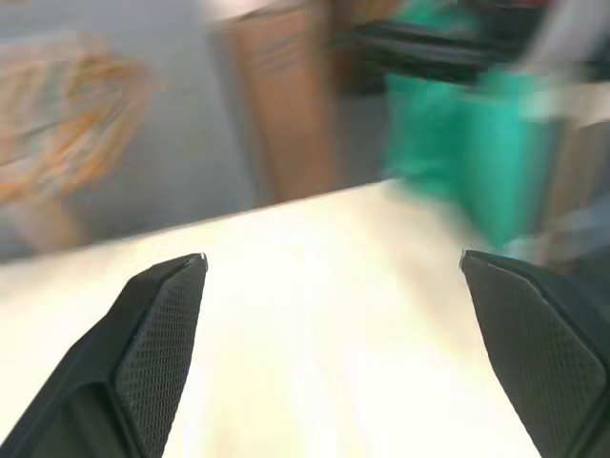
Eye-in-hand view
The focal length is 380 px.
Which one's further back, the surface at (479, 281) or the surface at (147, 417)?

the surface at (479, 281)

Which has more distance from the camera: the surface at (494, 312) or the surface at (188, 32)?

the surface at (188, 32)

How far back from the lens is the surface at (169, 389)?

7.4 cm

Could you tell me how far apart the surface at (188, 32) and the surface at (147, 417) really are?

88.2 cm

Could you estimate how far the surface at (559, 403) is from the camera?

6.5 cm

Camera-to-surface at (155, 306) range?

7.0 cm

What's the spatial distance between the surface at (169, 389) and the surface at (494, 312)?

7.3 cm

